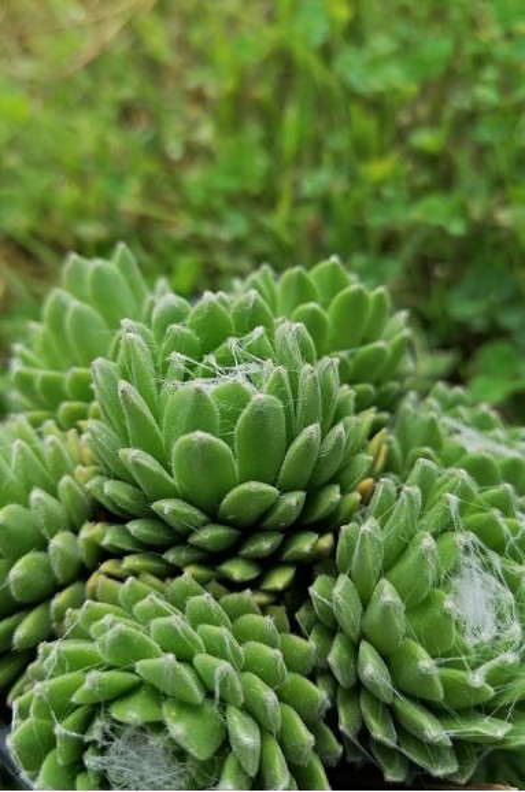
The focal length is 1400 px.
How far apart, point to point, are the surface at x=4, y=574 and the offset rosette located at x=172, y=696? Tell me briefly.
They're about 3.5 cm apart.

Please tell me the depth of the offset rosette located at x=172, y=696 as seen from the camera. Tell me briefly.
I'd say 17.5 cm.

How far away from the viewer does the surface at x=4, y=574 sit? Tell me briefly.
I'd say 19.7 cm.

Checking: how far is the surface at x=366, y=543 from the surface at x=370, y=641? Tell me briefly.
They're about 1.3 cm apart.

